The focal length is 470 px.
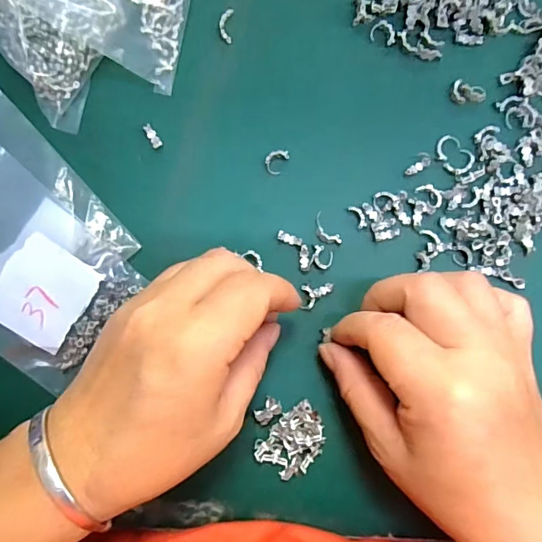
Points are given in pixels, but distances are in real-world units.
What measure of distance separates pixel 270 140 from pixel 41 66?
0.122m

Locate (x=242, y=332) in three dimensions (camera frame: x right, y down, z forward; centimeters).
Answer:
(-1.1, 2.4, 18.1)

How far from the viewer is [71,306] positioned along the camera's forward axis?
24.1cm

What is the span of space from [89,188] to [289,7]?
0.474ft

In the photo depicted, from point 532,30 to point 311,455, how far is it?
10.15 inches

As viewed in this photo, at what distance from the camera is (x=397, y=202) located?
25.6 cm

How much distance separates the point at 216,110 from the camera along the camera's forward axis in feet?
0.840

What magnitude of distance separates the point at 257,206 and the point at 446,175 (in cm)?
10.3

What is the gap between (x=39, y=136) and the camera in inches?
9.82

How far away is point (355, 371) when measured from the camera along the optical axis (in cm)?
22.5

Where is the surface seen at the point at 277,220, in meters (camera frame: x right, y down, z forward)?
(0.004, -0.027, 0.255)

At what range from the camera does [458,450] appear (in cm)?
17.8

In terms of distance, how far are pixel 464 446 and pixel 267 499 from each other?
0.387 feet

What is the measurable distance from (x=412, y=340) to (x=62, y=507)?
15.0 centimetres

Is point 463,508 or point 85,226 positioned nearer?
point 463,508

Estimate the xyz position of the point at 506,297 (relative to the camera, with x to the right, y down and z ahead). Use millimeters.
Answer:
(109, 13, 224)

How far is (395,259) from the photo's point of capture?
258 mm

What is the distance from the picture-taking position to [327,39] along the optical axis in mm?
260

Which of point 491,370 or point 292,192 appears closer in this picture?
point 491,370

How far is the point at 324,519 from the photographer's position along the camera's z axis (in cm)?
24.9

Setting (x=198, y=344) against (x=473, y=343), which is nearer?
(x=198, y=344)
